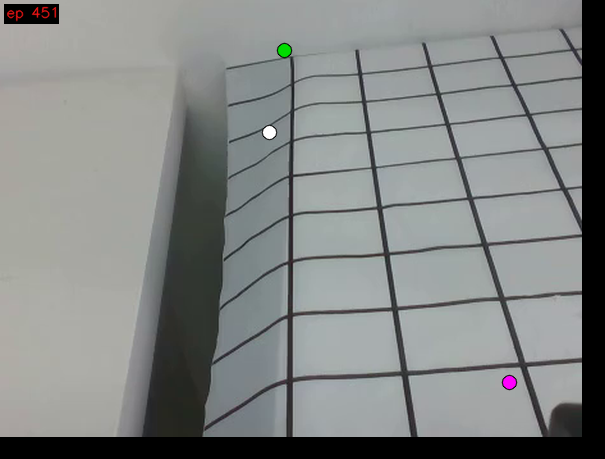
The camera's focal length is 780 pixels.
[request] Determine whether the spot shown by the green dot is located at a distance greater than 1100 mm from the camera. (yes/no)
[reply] No
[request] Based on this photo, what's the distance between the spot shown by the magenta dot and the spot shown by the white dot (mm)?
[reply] 223
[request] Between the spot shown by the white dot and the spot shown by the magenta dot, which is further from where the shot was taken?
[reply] spot shown by the white dot
